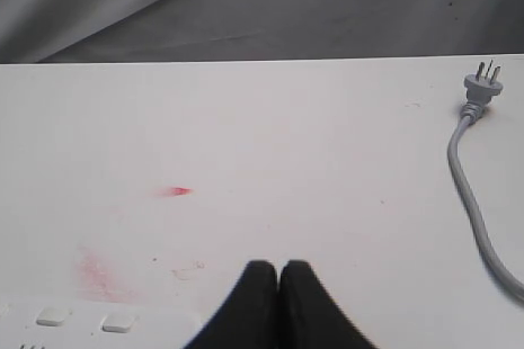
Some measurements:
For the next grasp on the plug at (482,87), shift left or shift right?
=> Right, as far as I can tell.
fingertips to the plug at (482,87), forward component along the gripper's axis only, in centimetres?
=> The plug at (482,87): 40.0 cm.
